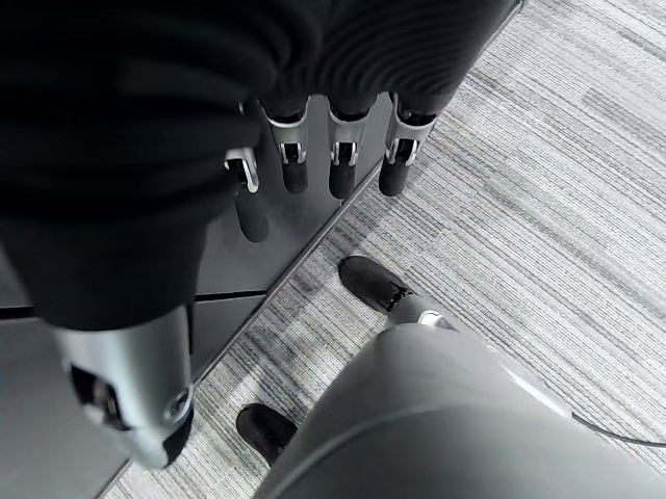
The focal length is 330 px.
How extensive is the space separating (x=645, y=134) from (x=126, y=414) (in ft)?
2.518

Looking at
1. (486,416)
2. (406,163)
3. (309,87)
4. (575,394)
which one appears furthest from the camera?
(575,394)

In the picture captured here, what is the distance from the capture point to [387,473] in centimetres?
11.6

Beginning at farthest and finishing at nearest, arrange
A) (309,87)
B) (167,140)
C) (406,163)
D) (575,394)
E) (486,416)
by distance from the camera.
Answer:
(575,394)
(406,163)
(486,416)
(309,87)
(167,140)

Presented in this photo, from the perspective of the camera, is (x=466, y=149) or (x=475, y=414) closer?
(x=475, y=414)

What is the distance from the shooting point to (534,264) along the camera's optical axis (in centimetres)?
53.3

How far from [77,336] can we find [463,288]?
55.9cm

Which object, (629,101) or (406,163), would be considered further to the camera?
(629,101)

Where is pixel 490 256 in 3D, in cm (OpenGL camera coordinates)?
(28.6, 1.4, -54.4)

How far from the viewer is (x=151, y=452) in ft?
0.320

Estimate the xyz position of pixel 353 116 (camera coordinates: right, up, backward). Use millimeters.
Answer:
(15, 62, -139)

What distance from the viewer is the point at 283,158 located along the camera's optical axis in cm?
15.8

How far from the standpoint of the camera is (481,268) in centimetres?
54.3

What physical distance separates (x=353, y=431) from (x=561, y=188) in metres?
0.586

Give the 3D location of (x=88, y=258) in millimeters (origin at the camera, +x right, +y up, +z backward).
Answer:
(-37, 1, -54)

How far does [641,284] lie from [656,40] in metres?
0.416

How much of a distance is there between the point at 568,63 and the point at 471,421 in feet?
2.277

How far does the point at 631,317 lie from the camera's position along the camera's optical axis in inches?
19.81

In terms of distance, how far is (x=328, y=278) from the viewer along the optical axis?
0.584m

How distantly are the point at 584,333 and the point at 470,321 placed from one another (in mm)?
167

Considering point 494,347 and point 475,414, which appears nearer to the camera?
point 475,414

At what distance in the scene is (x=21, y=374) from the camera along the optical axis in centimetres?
14.5

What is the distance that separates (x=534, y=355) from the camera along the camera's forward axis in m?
0.518
